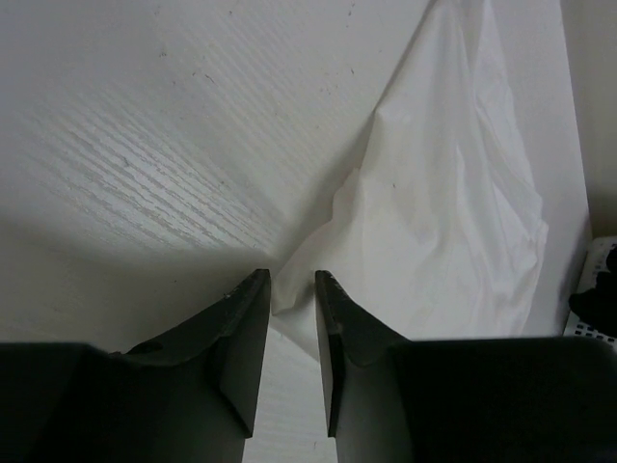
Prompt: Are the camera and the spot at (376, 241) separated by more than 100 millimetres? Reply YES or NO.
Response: YES

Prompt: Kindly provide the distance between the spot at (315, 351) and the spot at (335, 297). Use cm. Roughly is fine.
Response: 8 centimetres

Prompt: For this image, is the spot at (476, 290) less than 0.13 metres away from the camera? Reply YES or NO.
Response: NO

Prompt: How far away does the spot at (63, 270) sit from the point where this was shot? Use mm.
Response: 103 millimetres

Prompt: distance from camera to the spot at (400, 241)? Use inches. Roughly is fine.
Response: 9 inches

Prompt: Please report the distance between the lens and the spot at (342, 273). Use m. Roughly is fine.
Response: 0.19 metres

